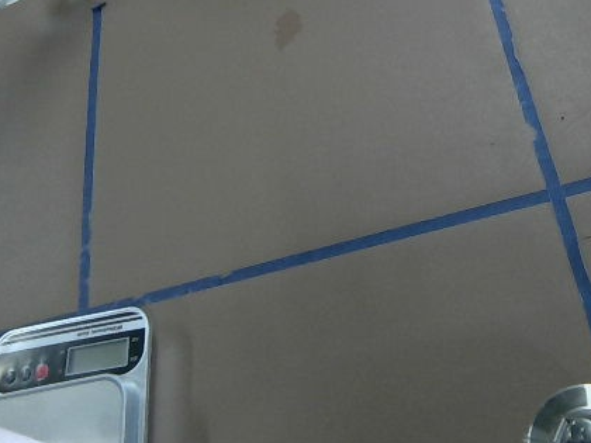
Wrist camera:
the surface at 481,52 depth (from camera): 20 inches.
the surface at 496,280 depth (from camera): 17 inches.
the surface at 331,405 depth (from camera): 18 inches.
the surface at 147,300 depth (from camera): 22 inches.
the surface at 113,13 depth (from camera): 27 inches.
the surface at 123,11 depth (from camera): 27 inches.
